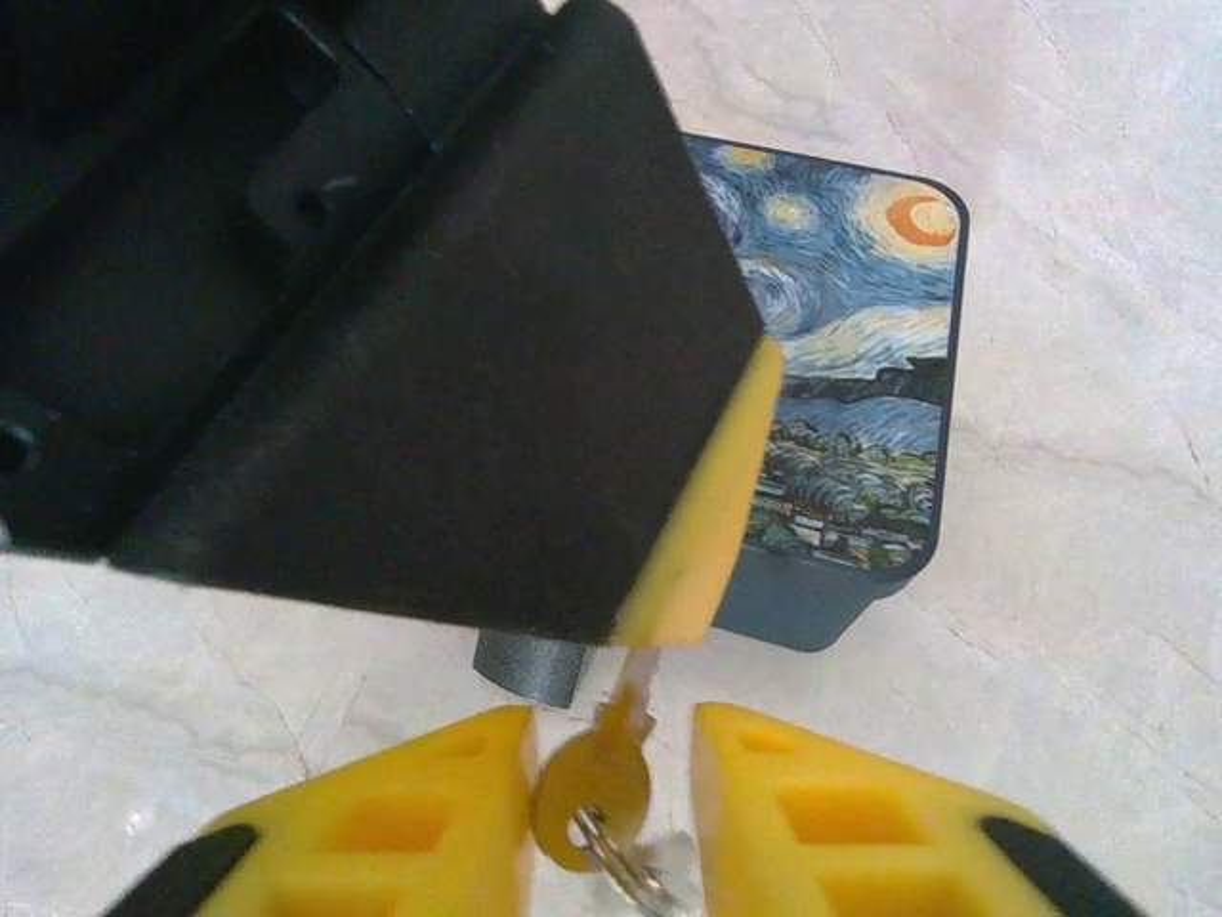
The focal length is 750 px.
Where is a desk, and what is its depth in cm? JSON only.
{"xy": [1108, 287], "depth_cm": 29.4}
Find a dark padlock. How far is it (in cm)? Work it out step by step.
Position in the image: (526, 665)
Opposite edges: (475, 658), (582, 678)
Span in pixels = √((582 - 475)² + (678 - 658)²) = 109 px
True span ≈ 3.2 cm
Distance = focal length × true span / span in pixels = 750 × 3.2 / 109 = 22.0 cm
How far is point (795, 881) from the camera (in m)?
0.06
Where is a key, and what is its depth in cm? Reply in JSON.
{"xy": [592, 780], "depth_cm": 9.0}
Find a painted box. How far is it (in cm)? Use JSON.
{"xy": [841, 421], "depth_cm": 18.1}
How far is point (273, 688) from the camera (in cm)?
22.7
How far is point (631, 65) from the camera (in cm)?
6.4
